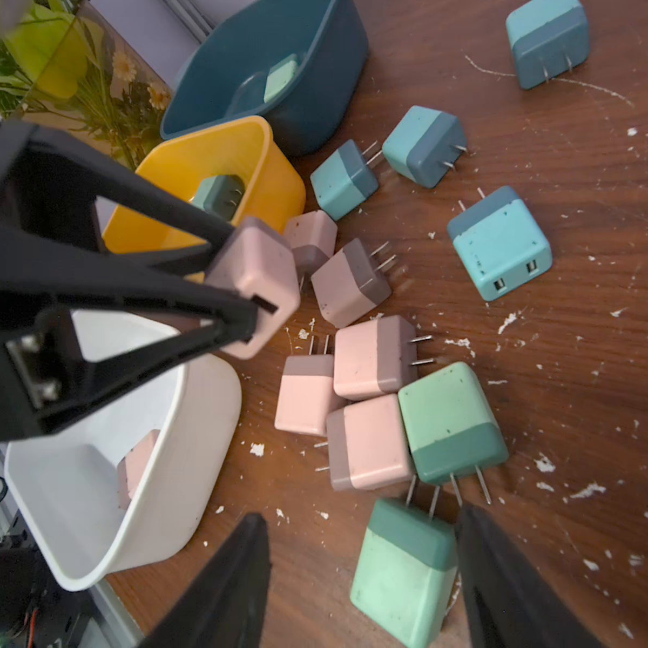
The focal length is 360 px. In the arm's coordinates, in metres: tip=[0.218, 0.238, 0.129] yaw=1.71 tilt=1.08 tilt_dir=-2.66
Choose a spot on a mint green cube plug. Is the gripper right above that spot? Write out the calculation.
Mint green cube plug: pixel (407, 554)
Where the gripper would land: (475, 542)
Error right in the picture ≈ -0.024 m
Error up in the picture ≈ -0.006 m
Picture right, in the arm's axes = (cos(yaw), sin(yaw)) = (cos(1.71), sin(1.71)) = (-0.139, 0.990)
Picture up, in the arm's axes = (-sin(yaw), cos(yaw)) = (-0.990, -0.139)
Move = error right × picture right + error up × picture up = -0.024 × (-0.139, 0.990) + (-0.006) × (-0.990, -0.139) = (0.009, -0.023) m
Goal = tip + move = (0.218, 0.238) + (0.009, -0.023) = (0.227, 0.215) m
Distance to move = √(0.009² + (-0.023)²) = 0.025 m
Lined up (within 0.02 m)? 0.025 ≥ 0.02, so no
